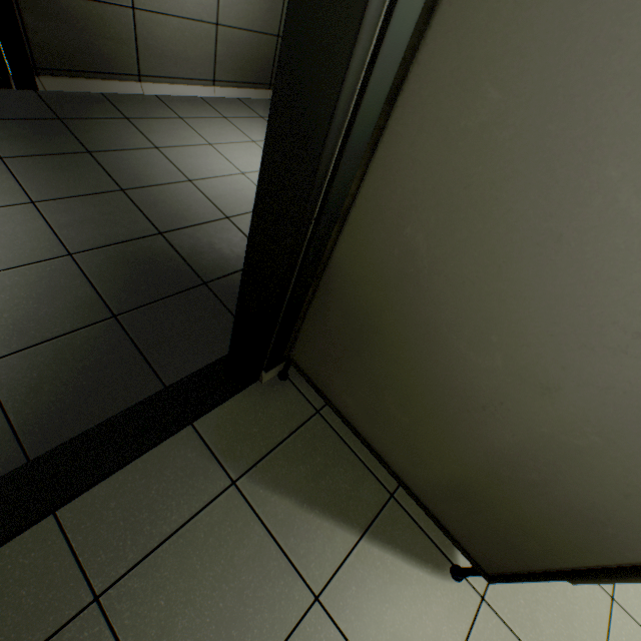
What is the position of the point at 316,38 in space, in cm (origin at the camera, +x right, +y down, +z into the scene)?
(-1, -57, 65)

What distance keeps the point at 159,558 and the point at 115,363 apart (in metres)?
0.81

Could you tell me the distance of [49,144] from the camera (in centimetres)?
227

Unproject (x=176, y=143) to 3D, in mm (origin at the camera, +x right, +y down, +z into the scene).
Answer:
(-1257, -1546, 2803)

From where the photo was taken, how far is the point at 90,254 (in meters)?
1.79

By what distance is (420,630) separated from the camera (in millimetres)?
1180

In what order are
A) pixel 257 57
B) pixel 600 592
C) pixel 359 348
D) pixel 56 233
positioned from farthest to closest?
pixel 257 57
pixel 56 233
pixel 600 592
pixel 359 348

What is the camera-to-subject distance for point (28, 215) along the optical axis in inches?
71.9

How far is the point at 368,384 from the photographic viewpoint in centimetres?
121

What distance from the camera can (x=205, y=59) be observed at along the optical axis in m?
3.38

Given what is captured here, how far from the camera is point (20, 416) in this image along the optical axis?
1220 mm

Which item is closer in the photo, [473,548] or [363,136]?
[363,136]

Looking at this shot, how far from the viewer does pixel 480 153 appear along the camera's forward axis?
666mm

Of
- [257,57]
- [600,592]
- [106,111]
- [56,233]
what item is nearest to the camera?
[600,592]

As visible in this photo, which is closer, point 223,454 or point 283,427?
point 223,454

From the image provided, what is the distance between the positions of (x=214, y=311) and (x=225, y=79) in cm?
333

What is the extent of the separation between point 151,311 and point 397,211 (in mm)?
1388

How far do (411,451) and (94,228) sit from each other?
6.90 feet

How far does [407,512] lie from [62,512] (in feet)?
4.34

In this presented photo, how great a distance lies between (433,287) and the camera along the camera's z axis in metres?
0.86

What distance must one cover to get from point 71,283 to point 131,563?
1316mm

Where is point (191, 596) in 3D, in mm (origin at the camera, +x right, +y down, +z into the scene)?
(-423, 907, 1054)
